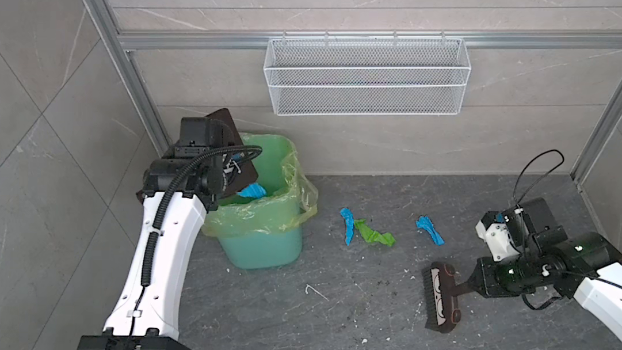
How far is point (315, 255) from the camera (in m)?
1.06
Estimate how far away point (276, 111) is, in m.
0.96
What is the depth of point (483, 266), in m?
0.69
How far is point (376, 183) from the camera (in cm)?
121.9
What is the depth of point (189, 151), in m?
0.60
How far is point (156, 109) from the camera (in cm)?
109.1
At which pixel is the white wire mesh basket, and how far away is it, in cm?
(302, 77), 91.3 cm
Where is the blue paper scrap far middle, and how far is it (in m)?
(424, 222), 1.107 m
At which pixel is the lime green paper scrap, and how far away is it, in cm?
(384, 238), 106.9 cm
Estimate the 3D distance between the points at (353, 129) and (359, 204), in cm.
20.7
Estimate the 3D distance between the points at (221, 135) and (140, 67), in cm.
53.7
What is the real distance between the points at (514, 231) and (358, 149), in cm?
66.2
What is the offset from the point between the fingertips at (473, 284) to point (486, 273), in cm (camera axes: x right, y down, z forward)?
-0.6, -3.5, -10.3
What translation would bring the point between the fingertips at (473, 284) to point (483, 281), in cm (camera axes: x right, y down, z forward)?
-1.2, -2.2, -10.7
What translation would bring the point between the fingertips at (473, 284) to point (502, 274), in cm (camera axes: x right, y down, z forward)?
1.6, -3.4, -11.3
